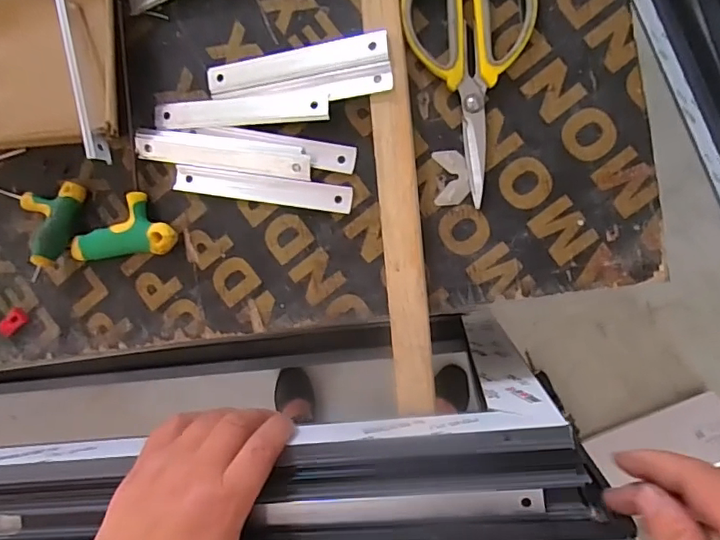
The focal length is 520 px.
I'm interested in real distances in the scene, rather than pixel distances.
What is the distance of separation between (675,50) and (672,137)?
17.8 cm

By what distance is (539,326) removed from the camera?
3.801 feet

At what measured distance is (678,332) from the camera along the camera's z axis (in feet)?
3.833

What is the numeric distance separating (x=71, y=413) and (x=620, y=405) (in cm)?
141.0

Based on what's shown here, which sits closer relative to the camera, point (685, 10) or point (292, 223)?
point (292, 223)

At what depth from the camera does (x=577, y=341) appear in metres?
1.164

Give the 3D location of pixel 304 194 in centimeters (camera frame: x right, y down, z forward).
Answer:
(-4.1, -5.6, 38.7)

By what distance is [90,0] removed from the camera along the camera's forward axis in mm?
413

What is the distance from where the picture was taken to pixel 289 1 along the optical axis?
15.30 inches

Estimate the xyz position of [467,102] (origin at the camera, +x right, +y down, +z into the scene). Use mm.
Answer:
(74, -116, 363)

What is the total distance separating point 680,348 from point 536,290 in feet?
3.335

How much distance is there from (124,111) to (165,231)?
0.330 ft

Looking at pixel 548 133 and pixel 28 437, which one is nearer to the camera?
pixel 548 133

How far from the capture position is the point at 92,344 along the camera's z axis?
1.379 ft

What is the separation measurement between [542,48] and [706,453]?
107.2cm

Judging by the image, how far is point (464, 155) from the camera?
37.2 cm

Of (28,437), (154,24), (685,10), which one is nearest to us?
(154,24)

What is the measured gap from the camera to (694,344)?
1175 mm

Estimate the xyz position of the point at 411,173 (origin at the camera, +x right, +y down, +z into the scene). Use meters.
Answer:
(0.035, -0.067, 0.361)

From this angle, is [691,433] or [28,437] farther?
[28,437]

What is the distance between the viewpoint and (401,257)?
0.364 meters

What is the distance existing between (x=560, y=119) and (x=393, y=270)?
0.155 m

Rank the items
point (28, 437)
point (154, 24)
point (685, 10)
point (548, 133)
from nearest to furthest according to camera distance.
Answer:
point (548, 133) < point (154, 24) < point (685, 10) < point (28, 437)
